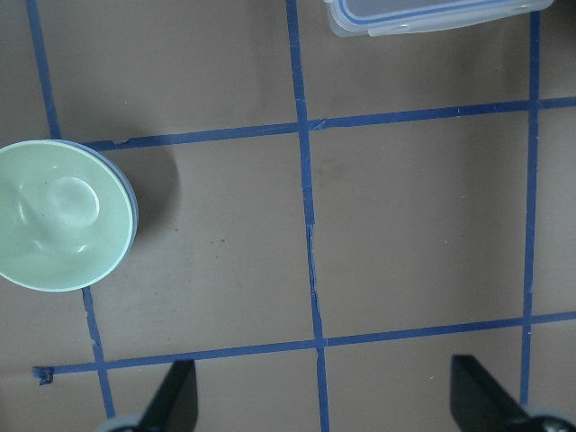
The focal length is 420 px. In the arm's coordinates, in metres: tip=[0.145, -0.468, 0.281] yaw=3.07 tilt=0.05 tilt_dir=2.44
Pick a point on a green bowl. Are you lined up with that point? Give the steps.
Green bowl: pixel (68, 209)
Going straight down, the gripper lands at: (292, 233)
Gap right in the picture: about -0.224 m
Gap up in the picture: about 0.033 m
Picture right, in the arm's axes = (cos(yaw), sin(yaw)) = (cos(3.07), sin(3.07)) = (-0.997, 0.072)
Picture up, in the arm's axes = (-sin(yaw), cos(yaw)) = (-0.072, -0.997)
Move = gap right * picture right + gap up * picture up = -0.224 * (-0.997, 0.072) + 0.033 * (-0.072, -0.997) = (0.221, -0.049) m
Goal = tip + move = (0.145, -0.468) + (0.221, -0.049) = (0.366, -0.517) m
Distance to move = sqrt(0.221^2 + (-0.049)^2) = 0.226 m
Lined up (within 0.02 m)? 0.226 >= 0.02, so no
